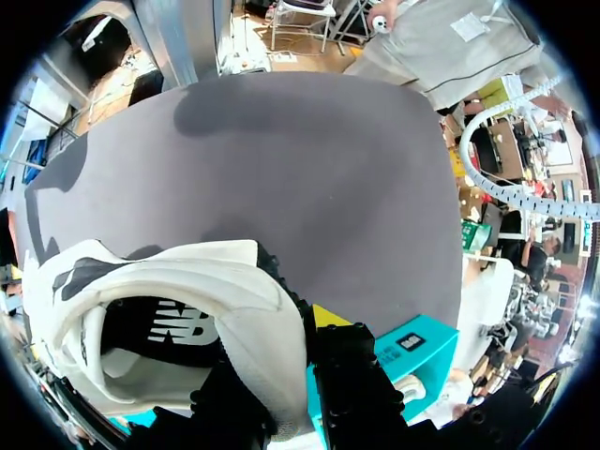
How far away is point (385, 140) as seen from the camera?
1.296ft

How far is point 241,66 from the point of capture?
0.645 metres

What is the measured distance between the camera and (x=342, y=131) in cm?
36.8

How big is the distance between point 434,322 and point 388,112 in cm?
54.1

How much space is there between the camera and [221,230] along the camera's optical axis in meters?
0.318

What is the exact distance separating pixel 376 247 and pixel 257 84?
423 millimetres

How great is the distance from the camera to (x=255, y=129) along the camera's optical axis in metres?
0.327

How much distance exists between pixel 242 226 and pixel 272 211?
5.7cm

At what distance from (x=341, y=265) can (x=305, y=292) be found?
87 millimetres

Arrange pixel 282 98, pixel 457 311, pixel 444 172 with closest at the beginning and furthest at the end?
pixel 282 98 < pixel 444 172 < pixel 457 311

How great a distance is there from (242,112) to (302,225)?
9.63 inches

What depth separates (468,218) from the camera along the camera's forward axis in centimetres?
127.0

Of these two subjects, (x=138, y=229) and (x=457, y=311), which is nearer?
(x=138, y=229)

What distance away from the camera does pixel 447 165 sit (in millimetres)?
457

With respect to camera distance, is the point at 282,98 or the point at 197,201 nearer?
the point at 197,201

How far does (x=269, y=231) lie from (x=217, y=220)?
0.092 m

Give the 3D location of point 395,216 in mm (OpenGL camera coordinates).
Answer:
(214, 30, -400)

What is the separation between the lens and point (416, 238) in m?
0.418

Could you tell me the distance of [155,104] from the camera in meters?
0.271

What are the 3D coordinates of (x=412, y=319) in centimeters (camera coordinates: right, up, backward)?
(30.5, -23.7, -42.4)

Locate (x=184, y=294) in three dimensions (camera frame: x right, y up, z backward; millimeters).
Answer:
(-47, -27, -69)

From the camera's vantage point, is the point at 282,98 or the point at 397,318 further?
the point at 397,318

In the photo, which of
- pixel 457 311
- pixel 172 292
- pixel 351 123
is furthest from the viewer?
pixel 457 311
